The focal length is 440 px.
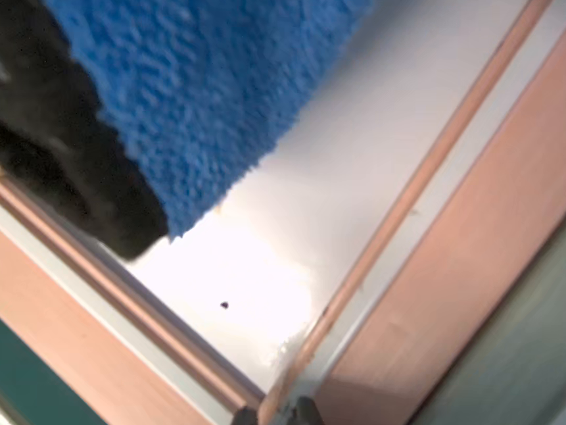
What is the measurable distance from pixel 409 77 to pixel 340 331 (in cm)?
5.5

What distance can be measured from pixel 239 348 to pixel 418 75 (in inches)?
2.96

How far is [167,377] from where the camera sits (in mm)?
114

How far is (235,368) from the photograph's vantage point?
0.381 feet

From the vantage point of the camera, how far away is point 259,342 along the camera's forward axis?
0.114 metres

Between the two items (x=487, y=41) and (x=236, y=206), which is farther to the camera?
(x=236, y=206)

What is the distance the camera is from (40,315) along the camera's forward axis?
123 mm

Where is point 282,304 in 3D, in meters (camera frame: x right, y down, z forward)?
(0.000, 0.021, 0.111)

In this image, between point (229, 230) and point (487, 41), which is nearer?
point (487, 41)

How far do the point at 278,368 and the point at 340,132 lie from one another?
5.7cm

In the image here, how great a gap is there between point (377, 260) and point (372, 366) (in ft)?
0.072

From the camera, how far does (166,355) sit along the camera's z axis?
0.114 meters

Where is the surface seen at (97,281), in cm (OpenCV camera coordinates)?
(-5.2, 1.8, 12.1)

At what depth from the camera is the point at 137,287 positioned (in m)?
0.123

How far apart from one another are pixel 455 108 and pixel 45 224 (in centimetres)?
11.2

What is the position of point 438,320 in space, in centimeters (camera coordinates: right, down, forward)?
(3.3, 2.1, 9.7)

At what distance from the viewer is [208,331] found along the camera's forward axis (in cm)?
11.8

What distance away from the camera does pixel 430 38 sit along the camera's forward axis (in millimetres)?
95

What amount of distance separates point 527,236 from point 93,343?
109mm

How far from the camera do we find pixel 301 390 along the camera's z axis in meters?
0.104

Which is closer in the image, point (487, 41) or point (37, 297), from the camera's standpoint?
point (487, 41)
